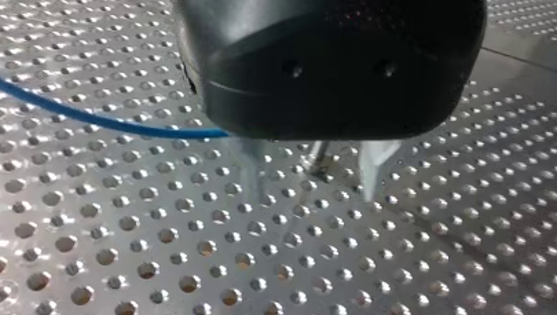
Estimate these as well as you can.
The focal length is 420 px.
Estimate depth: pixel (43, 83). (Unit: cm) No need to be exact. I'd estimate 26 centimetres.
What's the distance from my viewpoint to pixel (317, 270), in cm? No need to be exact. Close to 21 centimetres.
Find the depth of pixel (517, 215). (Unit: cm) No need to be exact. Estimated at 26 centimetres.
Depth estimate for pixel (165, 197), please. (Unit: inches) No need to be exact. Around 9 inches.
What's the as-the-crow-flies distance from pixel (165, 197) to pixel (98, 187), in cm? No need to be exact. Estimated: 3 centimetres.
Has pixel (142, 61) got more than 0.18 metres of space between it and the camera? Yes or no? yes
